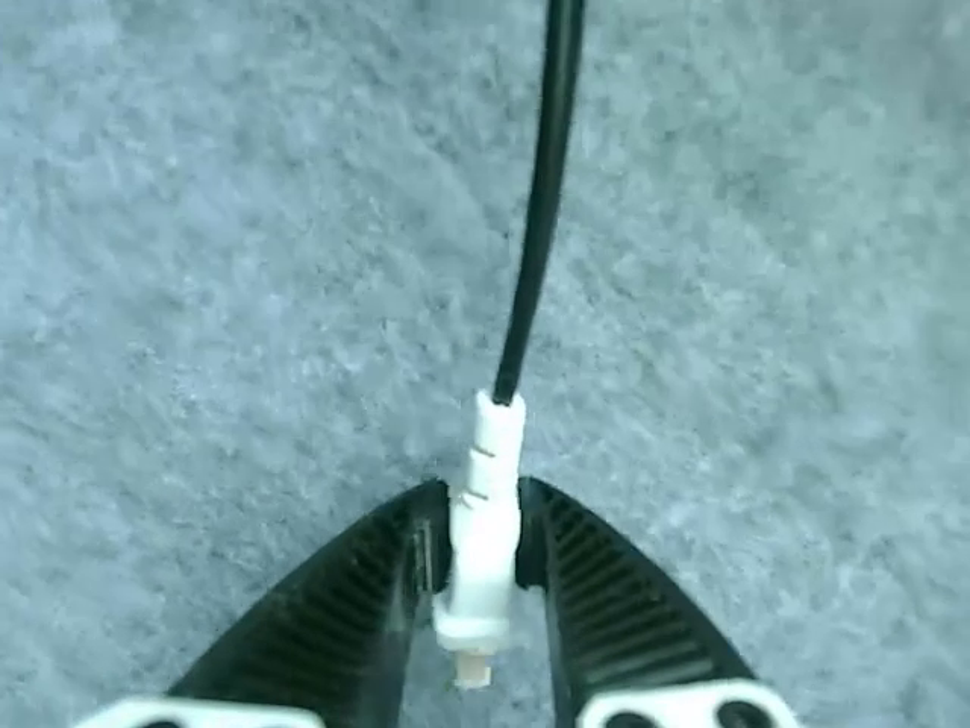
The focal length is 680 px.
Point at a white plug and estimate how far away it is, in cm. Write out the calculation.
Pixel: (473, 610)
Endpoints: (450, 537), (518, 544)
Apparent size = sqrt((518 - 450)^2 + (544 - 537)^2) = 68 px
True size: about 1.2 cm
Distance from the camera = focal length * true size / apparent size = 680 * 1.2 / 68 = 12.0 cm
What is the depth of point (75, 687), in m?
0.165
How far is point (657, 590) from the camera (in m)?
0.098
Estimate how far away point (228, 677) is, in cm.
8.2
